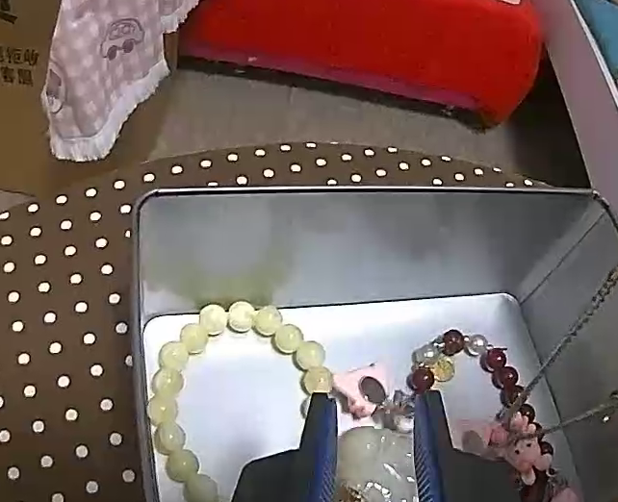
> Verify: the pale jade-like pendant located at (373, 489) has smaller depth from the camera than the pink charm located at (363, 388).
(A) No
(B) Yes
B
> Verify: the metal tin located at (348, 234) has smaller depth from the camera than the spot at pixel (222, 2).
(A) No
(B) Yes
B
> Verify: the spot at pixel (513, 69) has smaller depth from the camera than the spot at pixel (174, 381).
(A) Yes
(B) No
B
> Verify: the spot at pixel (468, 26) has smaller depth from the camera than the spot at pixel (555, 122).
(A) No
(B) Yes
B
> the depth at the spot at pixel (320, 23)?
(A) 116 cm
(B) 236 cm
A
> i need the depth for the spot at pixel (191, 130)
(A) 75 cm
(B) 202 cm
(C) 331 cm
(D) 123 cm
D
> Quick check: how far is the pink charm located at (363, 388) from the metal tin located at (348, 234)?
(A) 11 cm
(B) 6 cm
B
